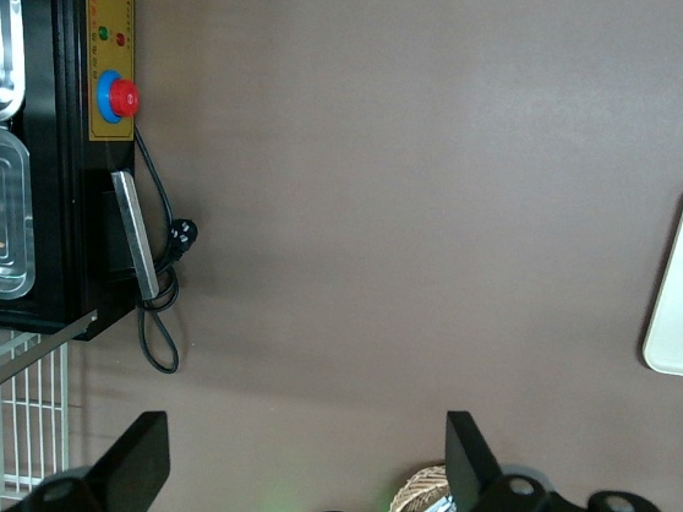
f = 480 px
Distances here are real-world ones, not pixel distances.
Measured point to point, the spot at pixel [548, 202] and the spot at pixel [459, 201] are 110 millimeters apart.
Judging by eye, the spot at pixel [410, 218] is 599 millimeters from the camera.
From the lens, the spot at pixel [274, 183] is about 606 millimeters away.
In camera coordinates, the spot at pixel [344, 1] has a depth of 549 millimeters.
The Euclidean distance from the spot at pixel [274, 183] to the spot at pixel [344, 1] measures 230 millimeters.
